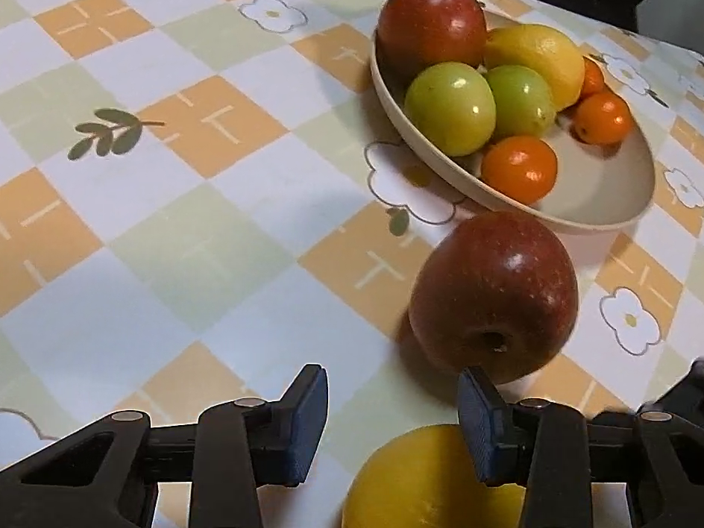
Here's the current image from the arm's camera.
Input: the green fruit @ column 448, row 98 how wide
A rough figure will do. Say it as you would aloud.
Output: two inches
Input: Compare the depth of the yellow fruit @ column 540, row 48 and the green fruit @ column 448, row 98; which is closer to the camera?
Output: the green fruit
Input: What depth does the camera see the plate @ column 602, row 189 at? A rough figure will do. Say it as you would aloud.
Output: thirteen inches
